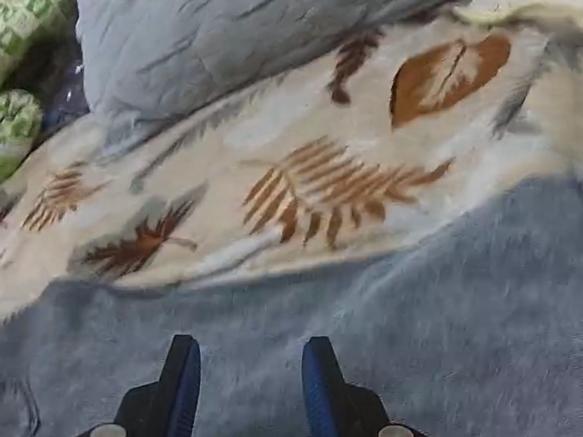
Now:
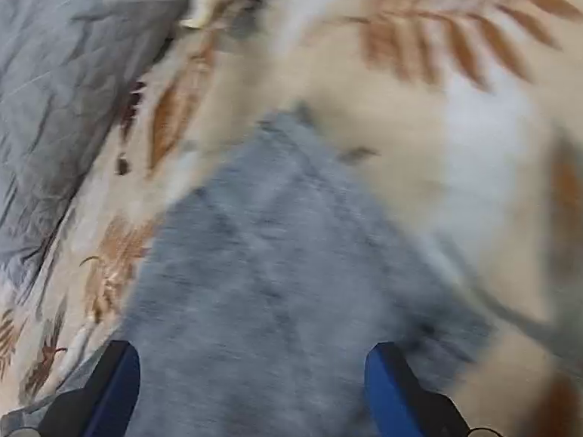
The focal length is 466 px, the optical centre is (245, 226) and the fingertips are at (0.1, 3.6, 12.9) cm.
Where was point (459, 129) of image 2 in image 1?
out of view
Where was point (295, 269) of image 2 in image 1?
out of view
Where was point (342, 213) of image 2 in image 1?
out of view
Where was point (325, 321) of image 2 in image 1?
out of view
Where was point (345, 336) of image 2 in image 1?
out of view
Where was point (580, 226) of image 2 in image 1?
out of view
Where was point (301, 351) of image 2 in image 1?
out of view
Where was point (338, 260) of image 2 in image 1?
out of view
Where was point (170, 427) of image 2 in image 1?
[524, 421]
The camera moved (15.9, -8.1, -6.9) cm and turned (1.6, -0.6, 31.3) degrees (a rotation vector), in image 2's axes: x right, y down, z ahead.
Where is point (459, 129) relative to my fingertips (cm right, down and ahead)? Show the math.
In image 1: out of view, so can't triangulate
Depth by eye ~ 17.8 cm
Right of the camera ~ 9.0 cm
Down from the camera ~ -4.1 cm
Offset = (right, down, depth) - fingertips = (9.0, -4.1, 17.8) - (0.1, 3.6, 12.9) = (8.9, -7.7, 4.9) cm
Would the fingertips close on that exact spot? no
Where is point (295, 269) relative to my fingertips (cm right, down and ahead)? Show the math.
In image 1: out of view, so can't triangulate
Depth by eye ~ 20.2 cm
Right of the camera = (x - centre x) * depth / focal length = (295 - 245) * 20.2 / 466 = 2.2 cm
Down from the camera = (y - centre y) * depth / focal length = (269 - 226) * 20.2 / 466 = 1.9 cm
Offset = (right, down, depth) - fingertips = (2.2, 1.9, 20.2) - (0.1, 3.6, 12.9) = (2.1, -1.7, 7.3) cm
Would the fingertips close on that exact spot? no
